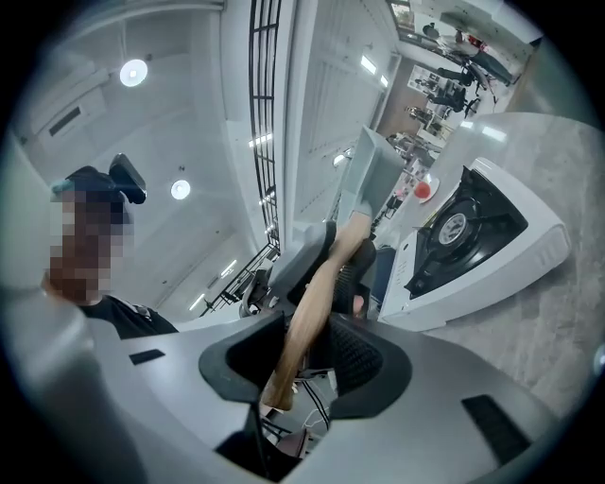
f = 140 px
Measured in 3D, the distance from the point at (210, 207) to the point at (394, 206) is 5.27 meters.
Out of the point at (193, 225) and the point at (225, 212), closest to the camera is the point at (193, 225).
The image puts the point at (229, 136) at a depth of 2.78 meters.
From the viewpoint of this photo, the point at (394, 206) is 3.04 meters away.
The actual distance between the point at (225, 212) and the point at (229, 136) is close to 2.55 meters.
